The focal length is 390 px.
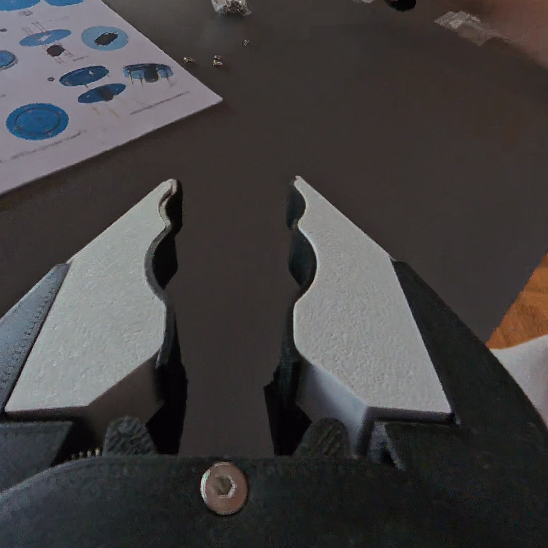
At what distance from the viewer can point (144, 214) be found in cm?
10.7

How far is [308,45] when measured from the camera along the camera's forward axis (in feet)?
1.19

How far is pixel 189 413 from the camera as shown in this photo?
7.15 inches

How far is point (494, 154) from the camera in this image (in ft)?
1.09

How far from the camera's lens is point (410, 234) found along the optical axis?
0.27 metres

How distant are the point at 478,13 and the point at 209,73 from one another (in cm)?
28.2

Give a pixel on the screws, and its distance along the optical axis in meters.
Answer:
[216,61], 0.314 meters

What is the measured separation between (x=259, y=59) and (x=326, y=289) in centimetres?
31.8

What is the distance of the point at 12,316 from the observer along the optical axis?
7.7 centimetres

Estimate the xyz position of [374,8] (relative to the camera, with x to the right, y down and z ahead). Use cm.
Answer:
(11.8, -31.9, 43.5)

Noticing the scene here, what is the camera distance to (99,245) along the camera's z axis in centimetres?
9.5

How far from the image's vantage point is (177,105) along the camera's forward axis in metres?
0.28

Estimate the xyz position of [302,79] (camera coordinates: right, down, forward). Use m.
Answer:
(0.023, -0.177, 0.330)
